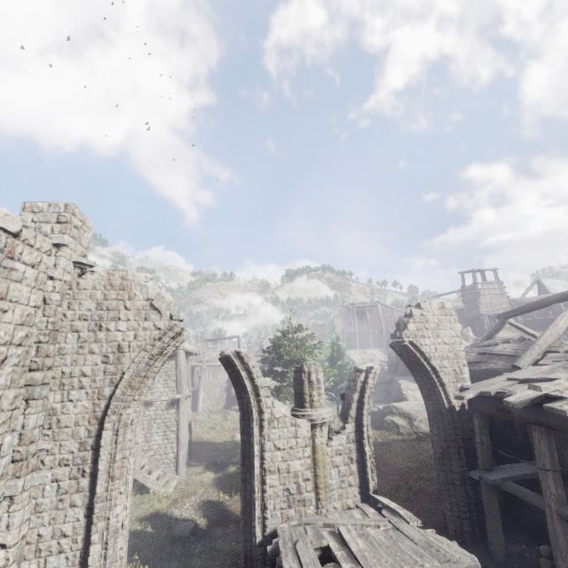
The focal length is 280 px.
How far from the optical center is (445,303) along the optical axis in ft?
40.3

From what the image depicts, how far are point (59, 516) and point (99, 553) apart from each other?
51.5 inches

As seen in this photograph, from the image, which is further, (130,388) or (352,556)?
(130,388)

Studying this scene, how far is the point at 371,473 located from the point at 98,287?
1018cm

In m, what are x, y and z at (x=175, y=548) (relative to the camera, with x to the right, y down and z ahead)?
(-4.08, 9.91, 10.66)

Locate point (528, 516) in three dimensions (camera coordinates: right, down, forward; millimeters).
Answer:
(8757, 8312, 10172)

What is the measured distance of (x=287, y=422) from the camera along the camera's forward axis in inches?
342

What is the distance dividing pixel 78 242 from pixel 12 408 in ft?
15.0

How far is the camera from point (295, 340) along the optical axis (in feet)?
57.1

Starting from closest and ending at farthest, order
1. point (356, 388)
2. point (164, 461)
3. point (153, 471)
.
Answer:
point (356, 388) → point (153, 471) → point (164, 461)

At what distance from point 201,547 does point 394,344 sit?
10.5 metres

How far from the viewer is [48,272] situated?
763 centimetres

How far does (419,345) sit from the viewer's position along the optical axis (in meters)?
10.9

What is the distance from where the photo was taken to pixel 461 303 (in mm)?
44156

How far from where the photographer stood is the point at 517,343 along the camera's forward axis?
1280 cm

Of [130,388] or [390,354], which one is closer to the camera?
[130,388]

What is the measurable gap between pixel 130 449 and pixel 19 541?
2553mm

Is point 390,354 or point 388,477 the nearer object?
point 388,477

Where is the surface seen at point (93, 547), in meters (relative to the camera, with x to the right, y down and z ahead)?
(-4.43, 6.12, 6.61)

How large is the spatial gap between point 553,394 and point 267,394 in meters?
7.10

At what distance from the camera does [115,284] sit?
330 inches

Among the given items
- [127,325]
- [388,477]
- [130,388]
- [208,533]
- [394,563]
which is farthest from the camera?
[388,477]

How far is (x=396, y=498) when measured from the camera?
12.8 meters
